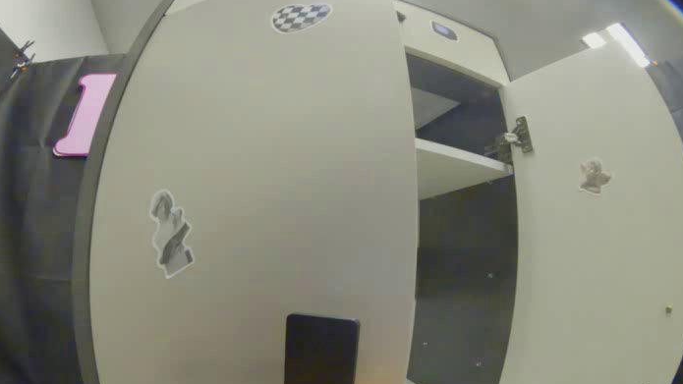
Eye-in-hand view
**Question:** Now find how far the surface at (72, 367) is from the surface at (118, 294).
[A] 0.693 m
[B] 1.017 m
**Answer:** A

**Question:** The surface at (58, 310) is how far from the surface at (113, 264)?
[A] 0.659 m
[B] 1.798 m
[C] 1.089 m
[D] 2.970 m
**Answer:** A

**Question:** the depth at the surface at (58, 310)?
[A] 0.470 m
[B] 0.996 m
[C] 2.113 m
**Answer:** A

**Question:** How far into the scene is the surface at (80, 337), counting from the camera?
[A] 0.073 m
[B] 0.135 m
**Answer:** B

**Question:** What depth would a depth sensor at the camera report for the surface at (118, 294)?
[A] 0.019 m
[B] 0.077 m
[C] 0.156 m
[D] 0.038 m
**Answer:** C

**Question:** is the surface at (186, 45) further away than 0.1 m from cam
[A] Yes
[B] No
**Answer:** A

